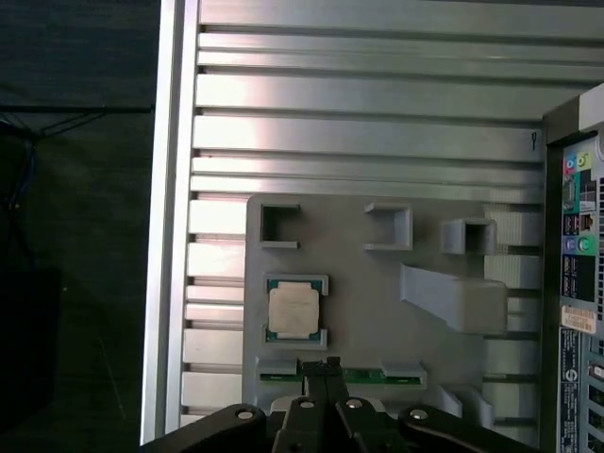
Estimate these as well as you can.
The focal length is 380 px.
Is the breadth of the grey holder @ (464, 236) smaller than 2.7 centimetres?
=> No
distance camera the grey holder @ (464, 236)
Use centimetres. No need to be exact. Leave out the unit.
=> 31
